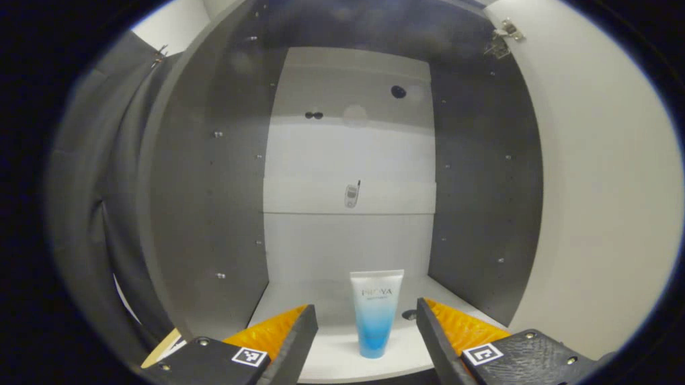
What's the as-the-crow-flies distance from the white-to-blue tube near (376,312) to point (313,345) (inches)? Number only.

5

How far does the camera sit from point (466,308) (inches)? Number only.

11

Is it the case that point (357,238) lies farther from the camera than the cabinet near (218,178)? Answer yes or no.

yes

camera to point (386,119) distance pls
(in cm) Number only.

46

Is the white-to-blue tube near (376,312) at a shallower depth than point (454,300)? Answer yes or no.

yes

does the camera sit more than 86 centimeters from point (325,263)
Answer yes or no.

no

